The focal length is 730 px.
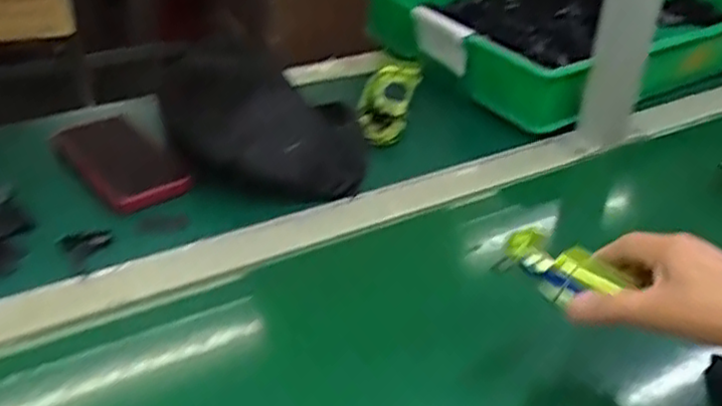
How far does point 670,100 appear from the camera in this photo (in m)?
1.381

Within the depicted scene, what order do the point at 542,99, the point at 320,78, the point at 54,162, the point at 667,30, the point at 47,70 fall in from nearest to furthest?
1. the point at 54,162
2. the point at 542,99
3. the point at 320,78
4. the point at 667,30
5. the point at 47,70

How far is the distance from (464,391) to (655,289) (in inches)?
9.45

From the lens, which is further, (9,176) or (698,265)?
(9,176)

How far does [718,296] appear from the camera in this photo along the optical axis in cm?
42.9

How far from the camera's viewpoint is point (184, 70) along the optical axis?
2.317ft

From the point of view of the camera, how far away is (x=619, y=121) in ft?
2.643

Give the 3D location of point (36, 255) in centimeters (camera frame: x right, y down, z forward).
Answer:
(-27.6, 4.5, 62.3)

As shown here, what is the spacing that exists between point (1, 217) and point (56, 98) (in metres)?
1.976

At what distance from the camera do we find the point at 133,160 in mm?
736

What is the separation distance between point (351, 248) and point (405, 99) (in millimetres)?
239

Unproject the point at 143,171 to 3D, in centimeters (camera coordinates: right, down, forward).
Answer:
(-21.4, -3.1, 72.0)

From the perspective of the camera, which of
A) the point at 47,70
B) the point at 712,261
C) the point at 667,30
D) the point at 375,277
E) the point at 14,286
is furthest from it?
the point at 47,70

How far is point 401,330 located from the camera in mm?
664

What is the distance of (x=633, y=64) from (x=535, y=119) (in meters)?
0.136

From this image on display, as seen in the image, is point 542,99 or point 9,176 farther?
point 542,99

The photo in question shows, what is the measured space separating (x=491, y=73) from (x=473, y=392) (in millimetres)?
399

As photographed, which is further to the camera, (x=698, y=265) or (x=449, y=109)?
(x=449, y=109)

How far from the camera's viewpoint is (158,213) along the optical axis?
2.177ft

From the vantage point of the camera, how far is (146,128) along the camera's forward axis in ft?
2.576

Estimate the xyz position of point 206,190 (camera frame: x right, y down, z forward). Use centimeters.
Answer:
(-14.5, -1.2, 68.4)

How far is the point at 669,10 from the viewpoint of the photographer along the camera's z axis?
127.9 cm

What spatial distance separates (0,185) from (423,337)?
1.364ft
